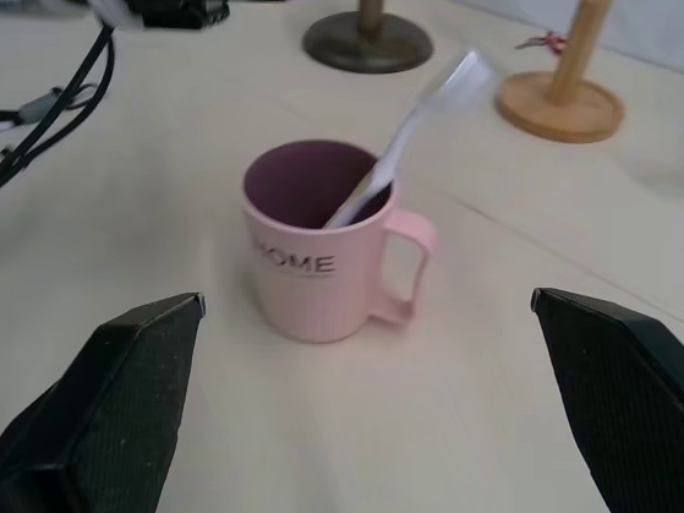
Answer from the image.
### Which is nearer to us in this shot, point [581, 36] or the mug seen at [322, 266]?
The mug seen at [322, 266], by the look of it.

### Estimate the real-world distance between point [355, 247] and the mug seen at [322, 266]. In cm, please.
Estimated: 1.8 centimetres.

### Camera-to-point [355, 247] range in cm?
It's 22.9 centimetres away.

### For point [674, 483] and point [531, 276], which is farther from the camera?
Point [531, 276] is the more distant one.

